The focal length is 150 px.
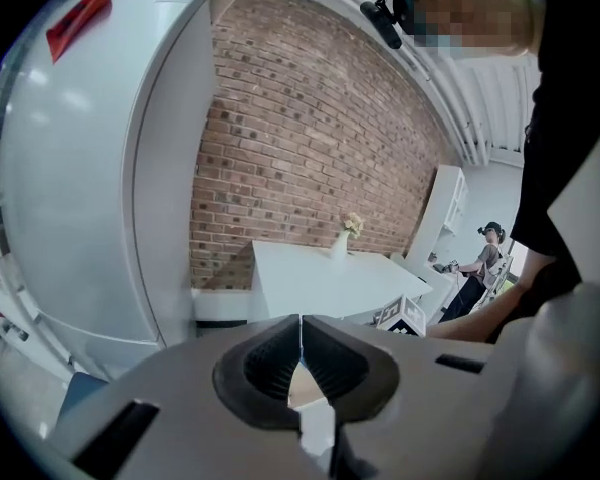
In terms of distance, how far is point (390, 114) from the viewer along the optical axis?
90.3 centimetres

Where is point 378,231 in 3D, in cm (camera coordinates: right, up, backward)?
(72.6, 8.1, -131.9)

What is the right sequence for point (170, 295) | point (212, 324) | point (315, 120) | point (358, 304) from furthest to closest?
1. point (212, 324)
2. point (315, 120)
3. point (358, 304)
4. point (170, 295)

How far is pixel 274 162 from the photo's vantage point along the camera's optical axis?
771 mm

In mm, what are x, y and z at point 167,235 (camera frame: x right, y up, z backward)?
(-419, 16, -391)

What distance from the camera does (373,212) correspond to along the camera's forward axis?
1.20 meters

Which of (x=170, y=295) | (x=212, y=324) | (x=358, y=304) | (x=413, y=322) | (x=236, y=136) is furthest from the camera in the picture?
(x=212, y=324)

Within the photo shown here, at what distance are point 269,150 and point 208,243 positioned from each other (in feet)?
2.04

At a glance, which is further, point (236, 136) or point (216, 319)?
point (216, 319)

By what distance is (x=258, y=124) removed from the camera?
2.160 ft

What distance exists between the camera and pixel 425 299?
54.77 inches

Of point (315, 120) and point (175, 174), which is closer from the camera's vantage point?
point (175, 174)

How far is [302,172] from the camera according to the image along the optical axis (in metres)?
0.85

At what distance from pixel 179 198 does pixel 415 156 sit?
6.031 ft

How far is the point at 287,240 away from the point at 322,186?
414 mm

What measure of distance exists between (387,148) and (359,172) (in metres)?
0.37

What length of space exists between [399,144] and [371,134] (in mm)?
360

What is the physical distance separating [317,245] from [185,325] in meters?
0.95

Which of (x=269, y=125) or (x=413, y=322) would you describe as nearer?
(x=413, y=322)

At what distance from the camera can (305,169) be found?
0.85m

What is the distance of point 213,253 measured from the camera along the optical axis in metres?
0.83

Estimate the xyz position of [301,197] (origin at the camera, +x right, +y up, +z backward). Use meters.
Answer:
(0.006, 0.262, -0.909)

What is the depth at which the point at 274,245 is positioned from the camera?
916 millimetres
